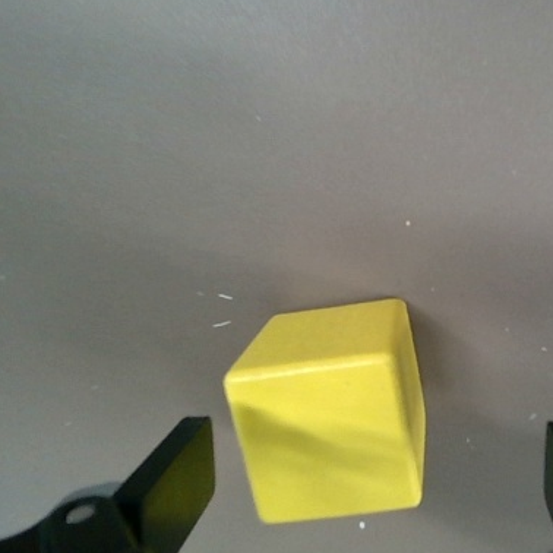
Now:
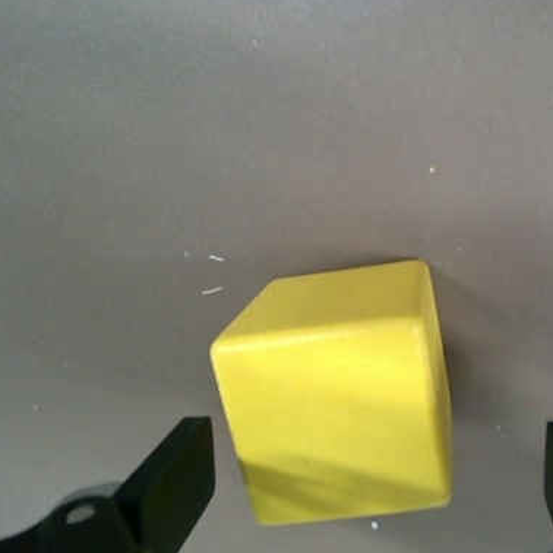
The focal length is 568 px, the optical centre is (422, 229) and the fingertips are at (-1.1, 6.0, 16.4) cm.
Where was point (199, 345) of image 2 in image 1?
[211, 370]
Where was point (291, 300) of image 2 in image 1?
[290, 336]
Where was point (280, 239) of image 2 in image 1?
[279, 280]
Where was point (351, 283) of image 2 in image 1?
[340, 320]
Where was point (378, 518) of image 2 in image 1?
[364, 518]
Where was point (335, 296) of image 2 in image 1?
[326, 332]
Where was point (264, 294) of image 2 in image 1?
[266, 329]
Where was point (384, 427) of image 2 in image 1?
[366, 444]
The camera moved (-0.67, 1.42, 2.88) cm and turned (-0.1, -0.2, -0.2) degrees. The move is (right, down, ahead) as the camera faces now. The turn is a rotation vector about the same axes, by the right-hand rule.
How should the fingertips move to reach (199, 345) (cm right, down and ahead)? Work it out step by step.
Match in image 1: (211, 370)
Lens distortion: small
With the camera's turn undone = (211, 370) rotated by (0.1, 0.2, 0.2) degrees = (213, 368)
Disparity in y = 368 − 345 = 23 px
Pixels from centre = 368 − 229 = 139 px
Depth = (focal length × move down − pixels from centre × move ahead) / disparity = (568 × 1.42 − 139 × 2.88) / 23 = (806.56 − 400.32) / 23 = 406.24 / 23 = 17.7 cm
Right of the camera = (x − centre x) × depth / focal length = (199 − 422) × 17.7 / 568 = -6.9 cm
Down from the camera = (y − centre y) × depth / focal length = (345 − 229) × 17.7 / 568 = 3.6 cm
Offset = (right, down, depth) − fingertips = (-6.9, 3.6, 17.7) − (-1.1, 6.0, 16.4) = (-5.8, -2.4, 1.3) cm
If I closed now, would that point be between the fingertips? no
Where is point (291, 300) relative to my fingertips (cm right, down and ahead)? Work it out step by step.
Match in image 1: (290, 336)
Lens distortion: small
With the camera's turn undone = (290, 336) rotated by (0.1, 0.2, 0.2) degrees = (292, 334)
Disparity in y = 334 − 300 = 34 px
Pixels from centre = 334 − 229 = 105 px
Depth = (focal length × move down − pixels from centre × move ahead) / disparity = (568 × 1.42 − 105 × 2.88) / 34 = (806.56 − 302.4) / 34 = 504.16 / 34 = 14.8 cm
Right of the camera = (x − centre x) × depth / focal length = (291 − 422) × 14.8 / 568 = -3.4 cm
Down from the camera = (y − centre y) × depth / focal length = (300 − 229) × 14.8 / 568 = 1.8 cm
Offset = (right, down, depth) − fingertips = (-3.4, 1.8, 14.8) − (-1.1, 6.0, 16.4) = (-2.3, -4.2, -1.6) cm
If I closed now, would that point be between the fingertips? no
